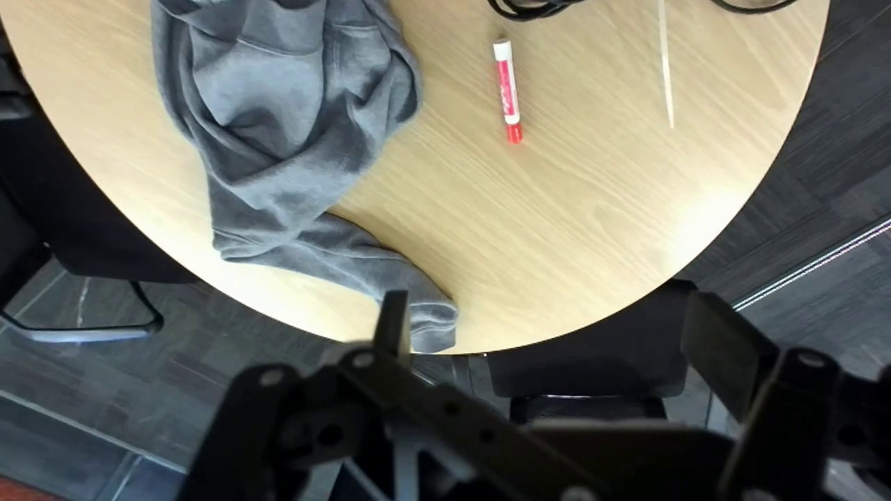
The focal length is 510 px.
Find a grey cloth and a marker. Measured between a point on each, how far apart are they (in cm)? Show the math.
Grey cloth: at (289, 78), depth ≈ 52.1 cm
Marker: at (502, 44), depth ≈ 53.4 cm
Gap in the image plane ≈ 22.3 cm
Depth gap = 53.4 − 52.1 = 1.3 cm
Total distance = √(gap in the image plane² + depth gap²) = √(22.3² + 1.3²) = 22.3 cm
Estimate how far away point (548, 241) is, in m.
0.703
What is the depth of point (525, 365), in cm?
124.0
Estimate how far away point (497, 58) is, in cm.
54.6
